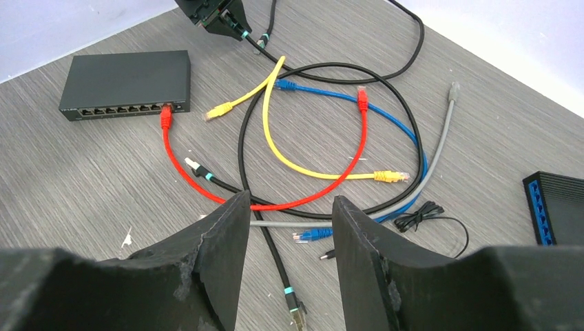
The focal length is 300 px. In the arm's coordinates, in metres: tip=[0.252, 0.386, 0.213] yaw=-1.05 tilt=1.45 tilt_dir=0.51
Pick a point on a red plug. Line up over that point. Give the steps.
Red plug: at (361, 93)
Where the gripper would land: (279, 282)
Gap right in the picture ~ 0.114 m
Gap up in the picture ~ 0.261 m
Picture right, in the arm's axes = (cos(yaw), sin(yaw)) = (cos(-1.05), sin(-1.05)) = (0.498, -0.867)
Picture up, in the arm's axes = (-sin(yaw), cos(yaw)) = (0.867, 0.498)
Move = gap right * picture right + gap up * picture up = 0.114 * (0.498, -0.867) + 0.261 * (0.867, 0.498) = (0.283, 0.031) m
Target = tip + move = (0.252, 0.386) + (0.283, 0.031) = (0.535, 0.417) m
Distance to move = sqrt(0.283**2 + 0.031**2) = 0.285 m
Lined up before moving (within 0.02 m)? 0.285 >= 0.02, so no
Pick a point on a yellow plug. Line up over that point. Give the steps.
Yellow plug: at (386, 176)
Where the gripper would land: (279, 282)
Gap right in the picture ~ 0.132 m
Gap up in the picture ~ 0.127 m
Picture right, in the arm's axes = (cos(yaw), sin(yaw)) = (cos(-1.05), sin(-1.05)) = (0.498, -0.867)
Picture up, in the arm's axes = (-sin(yaw), cos(yaw)) = (0.867, 0.498)
Move = gap right * picture right + gap up * picture up = 0.132 * (0.498, -0.867) + 0.127 * (0.867, 0.498) = (0.176, -0.051) m
Target = tip + move = (0.252, 0.386) + (0.176, -0.051) = (0.428, 0.335) m
Distance to move = sqrt(0.176**2 + (-0.051)**2) = 0.183 m
Lined up before moving (within 0.02 m)? 0.183 >= 0.02, so no
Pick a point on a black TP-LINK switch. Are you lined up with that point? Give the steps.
Black TP-LINK switch: at (120, 85)
Where the gripper would land: (279, 282)
Gap right in the picture ~ -0.222 m
Gap up in the picture ~ 0.242 m
Picture right, in the arm's axes = (cos(yaw), sin(yaw)) = (cos(-1.05), sin(-1.05)) = (0.498, -0.867)
Picture up, in the arm's axes = (-sin(yaw), cos(yaw)) = (0.867, 0.498)
Move = gap right * picture right + gap up * picture up = -0.222 * (0.498, -0.867) + 0.242 * (0.867, 0.498) = (0.099, 0.313) m
Target = tip + move = (0.252, 0.386) + (0.099, 0.313) = (0.351, 0.699) m
Distance to move = sqrt(0.099**2 + 0.313**2) = 0.328 m
Lined up (within 0.02 m)? 0.328 >= 0.02, so no
